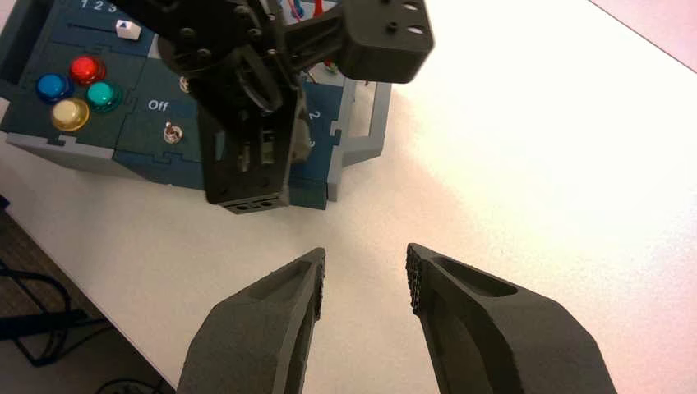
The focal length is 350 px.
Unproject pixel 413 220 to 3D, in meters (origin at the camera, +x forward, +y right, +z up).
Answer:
(0.409, 0.077, -0.029)

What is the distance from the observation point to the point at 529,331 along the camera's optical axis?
0.240 ft

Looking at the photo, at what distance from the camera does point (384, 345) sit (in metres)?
0.37

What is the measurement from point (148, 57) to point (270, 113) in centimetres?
22.8

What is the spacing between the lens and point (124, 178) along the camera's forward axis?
406 millimetres

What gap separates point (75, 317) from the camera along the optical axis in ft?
1.97

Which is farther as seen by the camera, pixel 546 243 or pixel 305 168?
pixel 546 243

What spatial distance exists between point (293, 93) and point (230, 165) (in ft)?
0.18

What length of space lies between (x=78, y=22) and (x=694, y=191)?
2.403 feet

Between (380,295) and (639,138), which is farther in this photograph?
(639,138)

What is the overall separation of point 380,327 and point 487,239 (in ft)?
0.52

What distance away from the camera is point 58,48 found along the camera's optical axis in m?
0.34

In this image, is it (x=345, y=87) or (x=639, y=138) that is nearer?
(x=345, y=87)

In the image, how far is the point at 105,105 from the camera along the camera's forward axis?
32.9 cm

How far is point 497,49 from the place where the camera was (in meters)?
0.47

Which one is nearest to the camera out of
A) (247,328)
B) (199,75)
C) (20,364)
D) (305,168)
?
(247,328)

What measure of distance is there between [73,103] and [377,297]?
0.36 meters

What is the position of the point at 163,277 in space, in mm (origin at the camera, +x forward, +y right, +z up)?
(380, -201, -91)

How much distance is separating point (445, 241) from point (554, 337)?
0.34 meters

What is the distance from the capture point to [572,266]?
15.89 inches

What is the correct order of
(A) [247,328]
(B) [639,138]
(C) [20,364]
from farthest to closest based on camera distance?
(C) [20,364] > (B) [639,138] > (A) [247,328]

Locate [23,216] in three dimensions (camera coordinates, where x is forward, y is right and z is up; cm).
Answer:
(39.0, -36.4, -2.4)

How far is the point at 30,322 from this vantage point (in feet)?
1.76
